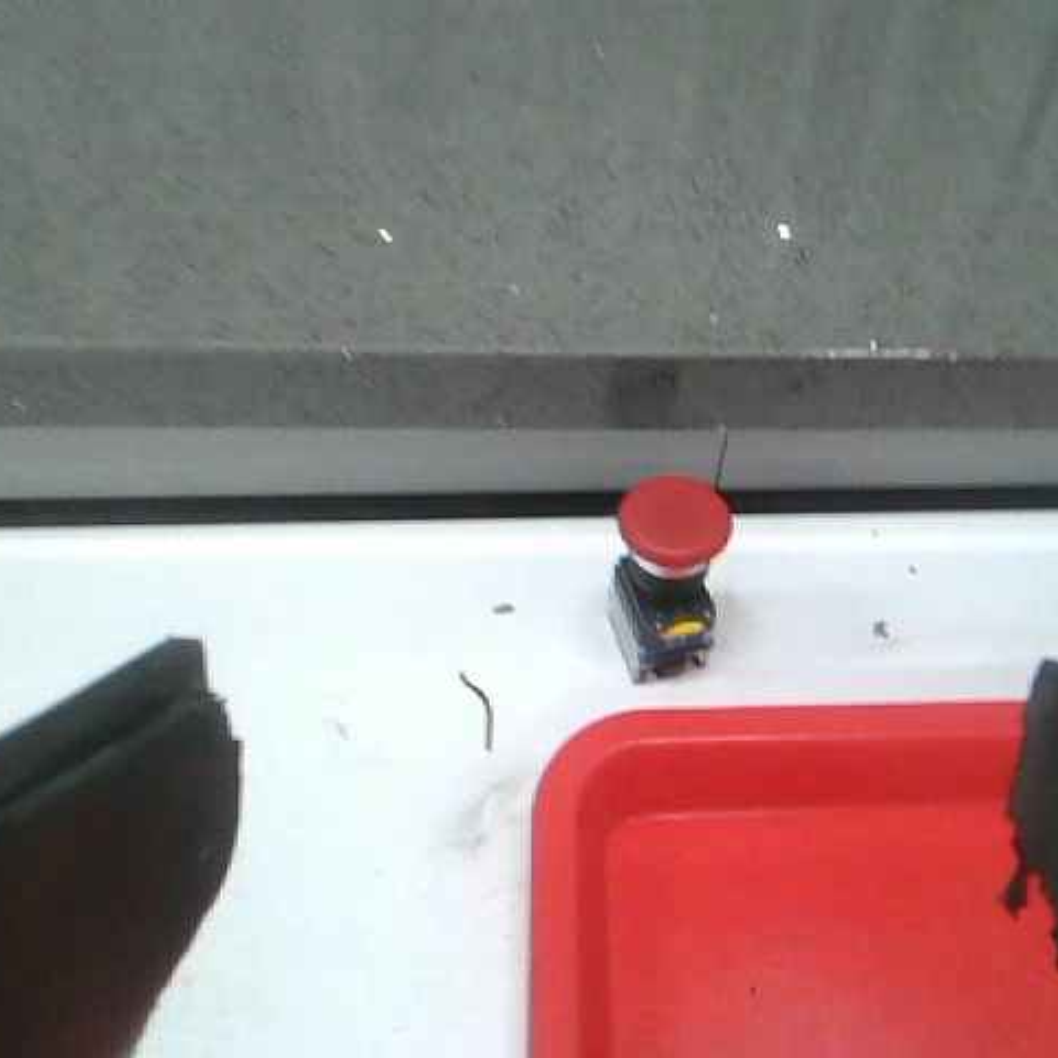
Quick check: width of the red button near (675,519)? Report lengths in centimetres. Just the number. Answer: 3.6
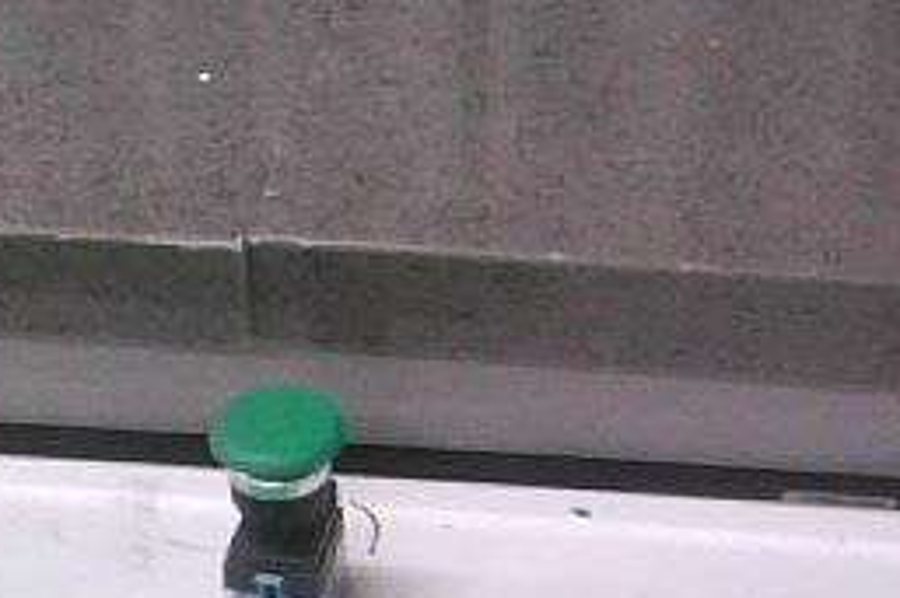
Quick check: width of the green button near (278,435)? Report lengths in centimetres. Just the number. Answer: 3.7
